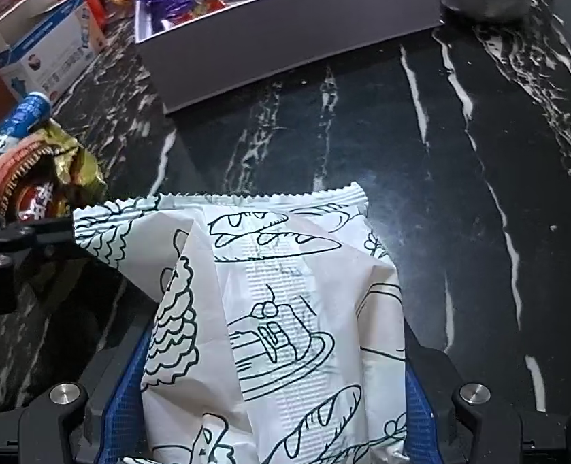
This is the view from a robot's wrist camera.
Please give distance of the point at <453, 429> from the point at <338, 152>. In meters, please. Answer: Roughly 0.166 m
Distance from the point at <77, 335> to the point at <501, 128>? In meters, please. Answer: Roughly 0.244 m
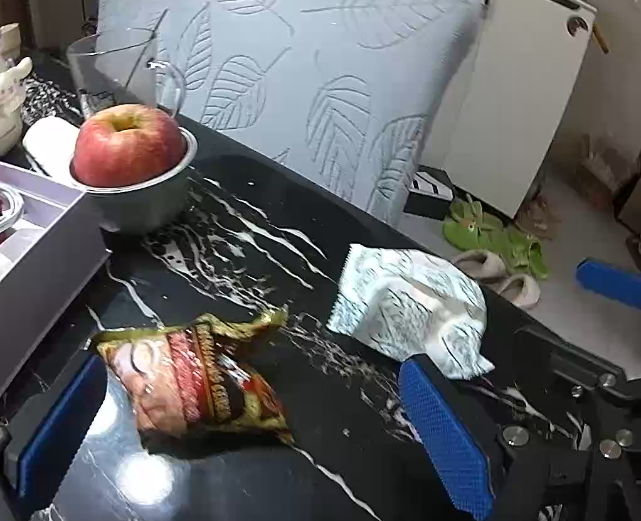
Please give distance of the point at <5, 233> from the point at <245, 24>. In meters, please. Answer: Roughly 0.382 m
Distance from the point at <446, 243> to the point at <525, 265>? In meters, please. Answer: Roughly 0.347 m
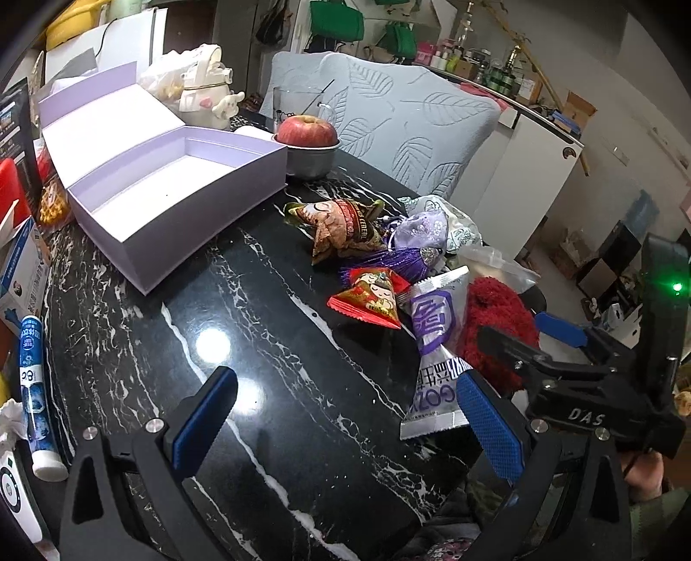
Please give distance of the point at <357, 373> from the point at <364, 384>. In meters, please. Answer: Roughly 0.010 m
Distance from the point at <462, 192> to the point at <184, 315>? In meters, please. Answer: Roughly 1.660 m
